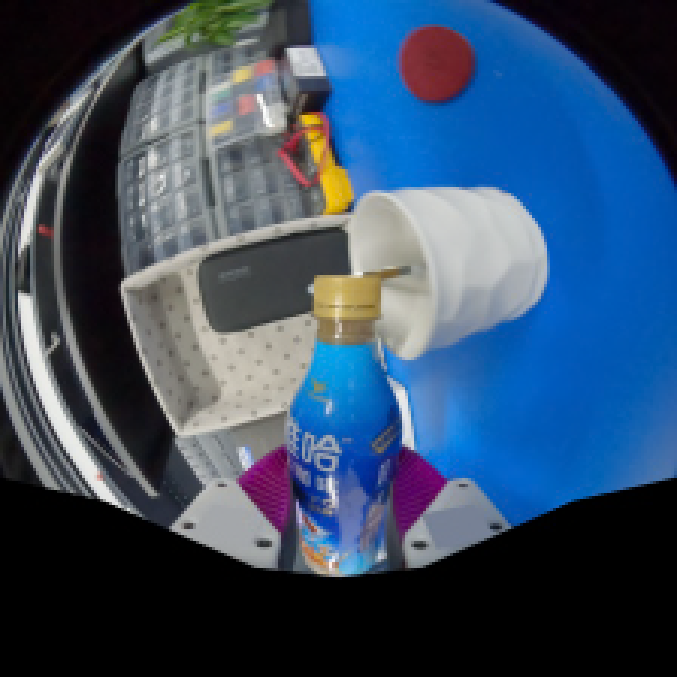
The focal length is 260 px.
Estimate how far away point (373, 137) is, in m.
0.226
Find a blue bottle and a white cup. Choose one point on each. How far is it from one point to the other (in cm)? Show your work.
Blue bottle: pixel (343, 424), depth ≈ 9.0 cm
White cup: pixel (463, 255), depth ≈ 8.7 cm
Difference across the image ≈ 7.6 cm
Depth difference = 9.0 - 8.7 = 0.3 cm
Total distance = sqrt(difference across the image^2 + depth difference^2) = sqrt(7.6^2 + 0.3^2) = 7.6 cm
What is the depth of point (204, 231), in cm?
36.5
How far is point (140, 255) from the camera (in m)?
0.333
